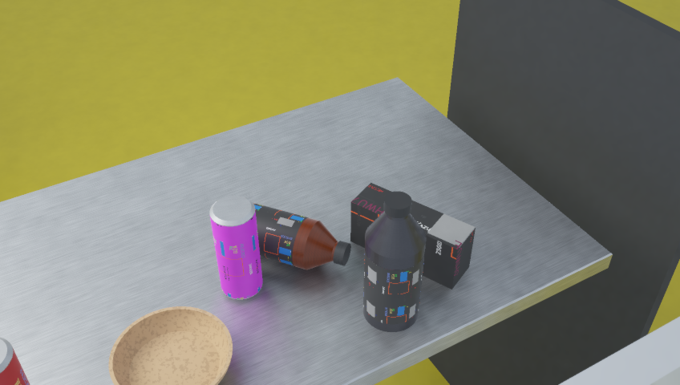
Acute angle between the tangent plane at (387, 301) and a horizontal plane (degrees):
90 degrees
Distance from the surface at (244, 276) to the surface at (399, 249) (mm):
208 mm
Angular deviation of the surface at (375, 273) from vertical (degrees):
0 degrees
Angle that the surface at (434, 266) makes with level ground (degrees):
90 degrees
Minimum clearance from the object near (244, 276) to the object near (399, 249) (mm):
132 mm
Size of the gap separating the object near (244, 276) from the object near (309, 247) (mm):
12 mm
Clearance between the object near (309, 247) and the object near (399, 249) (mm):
43 mm
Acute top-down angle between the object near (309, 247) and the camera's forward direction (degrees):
68 degrees
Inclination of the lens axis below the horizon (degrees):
40 degrees
